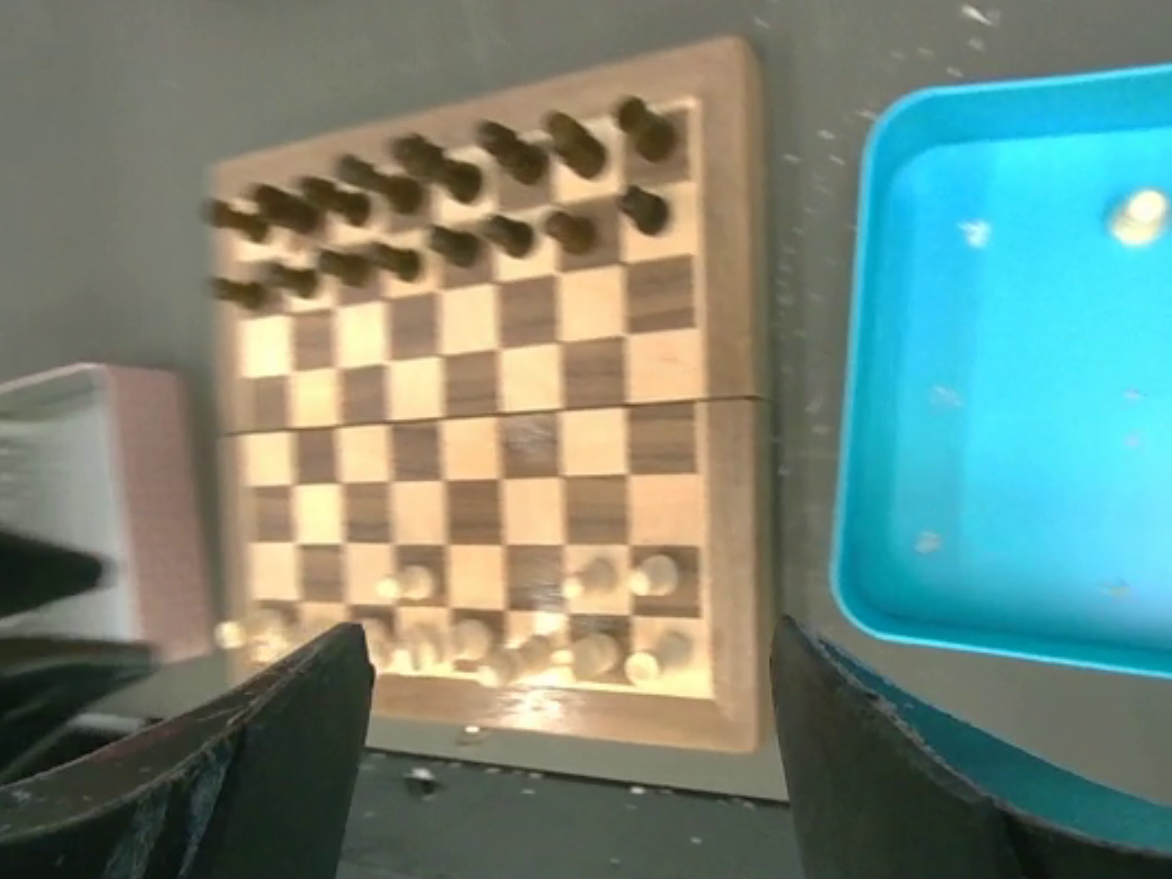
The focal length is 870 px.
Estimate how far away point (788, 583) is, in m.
0.361
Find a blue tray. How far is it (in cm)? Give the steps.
Pixel: (1069, 482)
Opposite edges: (1064, 78), (1064, 662)
Span in the image = 662 - 78 = 584 px
True span ~ 19.2 cm
Depth = focal length * true span / span in the image = 870 * 19.2 / 584 = 28.6 cm
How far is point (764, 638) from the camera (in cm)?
34.9
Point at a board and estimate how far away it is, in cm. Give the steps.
Pixel: (493, 427)
Opposite edges: (483, 99), (497, 727)
Span in the image = sqrt((497 - 483)**2 + (727 - 99)**2) = 628 px
True span ~ 28.5 cm
Depth = focal length * true span / span in the image = 870 * 28.5 / 628 = 39.5 cm
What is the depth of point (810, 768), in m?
0.124
